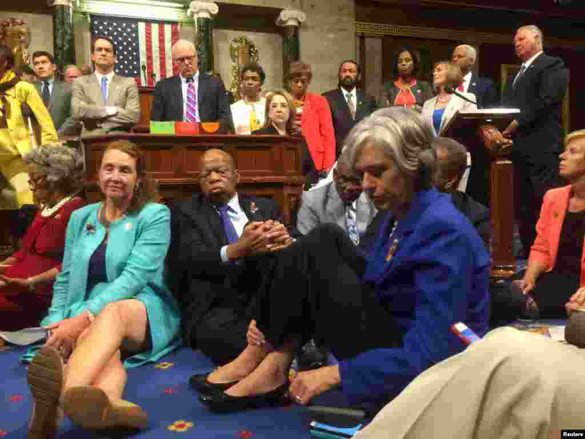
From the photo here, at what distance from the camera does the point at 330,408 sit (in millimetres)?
1688

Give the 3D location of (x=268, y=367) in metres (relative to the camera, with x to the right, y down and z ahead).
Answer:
(-0.08, 0.47, 2.09)

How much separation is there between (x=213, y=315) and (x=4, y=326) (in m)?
1.12

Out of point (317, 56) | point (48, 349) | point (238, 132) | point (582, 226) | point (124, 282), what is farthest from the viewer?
point (317, 56)

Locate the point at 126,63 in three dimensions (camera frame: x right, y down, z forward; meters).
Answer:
(-2.28, -2.14, 8.95)

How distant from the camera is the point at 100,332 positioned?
217cm

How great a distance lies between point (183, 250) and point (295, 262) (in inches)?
43.6

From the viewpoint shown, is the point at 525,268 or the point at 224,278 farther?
the point at 525,268

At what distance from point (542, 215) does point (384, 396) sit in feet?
6.61

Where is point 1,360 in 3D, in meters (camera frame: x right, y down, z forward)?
(-1.25, 0.61, 2.81)

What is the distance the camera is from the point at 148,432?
6.54ft

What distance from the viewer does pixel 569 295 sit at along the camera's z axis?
10.2 ft

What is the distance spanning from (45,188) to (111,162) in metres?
0.72

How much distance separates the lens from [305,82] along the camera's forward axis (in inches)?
196

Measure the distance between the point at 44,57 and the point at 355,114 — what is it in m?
2.82

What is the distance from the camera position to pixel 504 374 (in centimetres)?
77

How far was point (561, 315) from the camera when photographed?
322 centimetres

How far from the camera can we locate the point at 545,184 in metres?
4.66

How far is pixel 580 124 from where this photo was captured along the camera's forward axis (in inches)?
447

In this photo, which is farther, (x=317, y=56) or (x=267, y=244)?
(x=317, y=56)

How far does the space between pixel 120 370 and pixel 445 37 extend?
9211 millimetres

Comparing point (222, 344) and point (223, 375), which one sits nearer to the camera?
point (223, 375)

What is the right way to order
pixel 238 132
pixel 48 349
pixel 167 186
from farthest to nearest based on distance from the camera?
pixel 238 132, pixel 167 186, pixel 48 349
